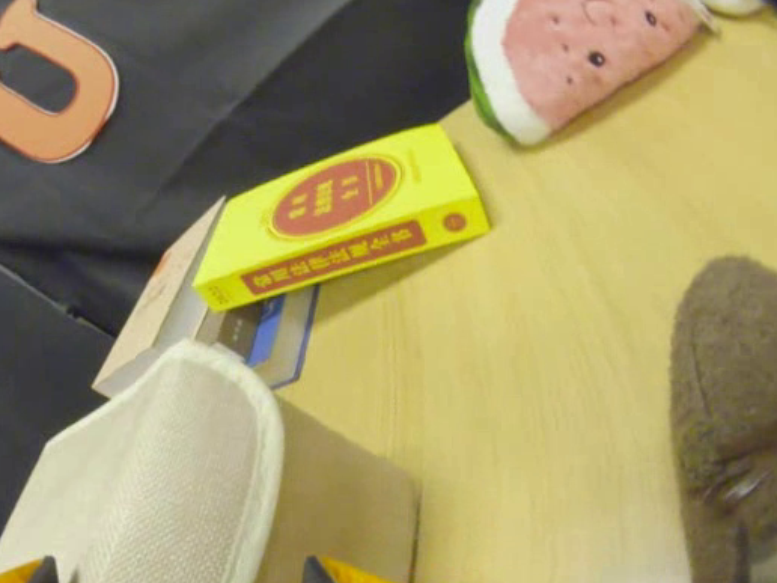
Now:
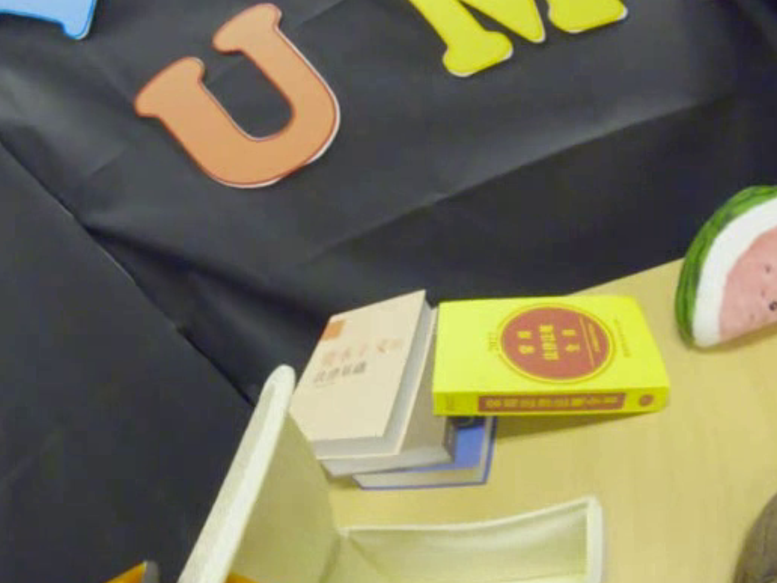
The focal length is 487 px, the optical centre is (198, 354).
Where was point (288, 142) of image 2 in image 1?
[83, 106]
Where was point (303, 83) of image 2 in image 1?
[75, 51]
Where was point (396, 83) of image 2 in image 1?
[151, 18]
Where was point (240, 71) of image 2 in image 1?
[23, 60]
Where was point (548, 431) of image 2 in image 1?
[364, 299]
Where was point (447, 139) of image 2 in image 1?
[214, 48]
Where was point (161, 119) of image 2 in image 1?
out of view
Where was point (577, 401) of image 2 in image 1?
[358, 248]
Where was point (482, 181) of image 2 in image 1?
[265, 74]
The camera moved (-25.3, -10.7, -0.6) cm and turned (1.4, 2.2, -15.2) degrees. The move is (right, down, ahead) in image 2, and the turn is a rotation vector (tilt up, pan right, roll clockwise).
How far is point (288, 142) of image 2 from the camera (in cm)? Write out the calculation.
Match in image 1: (83, 106)
Lens distortion: too large to triangulate
Estimated depth: about 75.7 cm
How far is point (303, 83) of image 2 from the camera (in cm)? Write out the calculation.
Match in image 1: (75, 51)
Lens distortion: too large to triangulate
Estimated depth: about 67.5 cm
